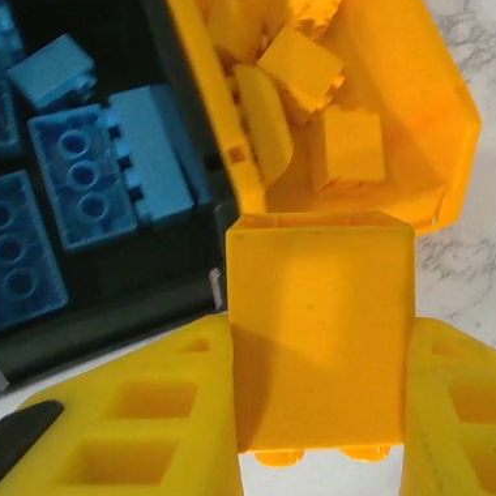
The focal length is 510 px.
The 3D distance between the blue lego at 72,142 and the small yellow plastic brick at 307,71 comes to 122 millimeters.
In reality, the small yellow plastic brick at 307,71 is 43 millimeters wide.
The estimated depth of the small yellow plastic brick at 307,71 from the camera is 271 millimeters.
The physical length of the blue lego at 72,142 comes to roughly 65 millimeters.
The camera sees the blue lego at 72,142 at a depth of 240 millimeters.
